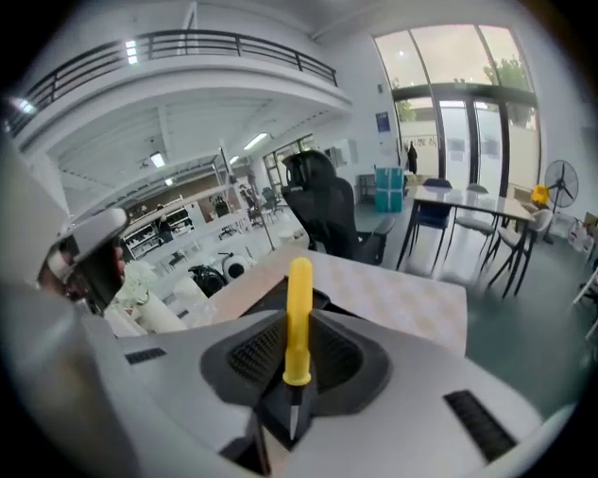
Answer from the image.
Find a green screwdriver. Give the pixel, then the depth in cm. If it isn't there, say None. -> None
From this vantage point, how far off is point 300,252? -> roughly 64.1 cm
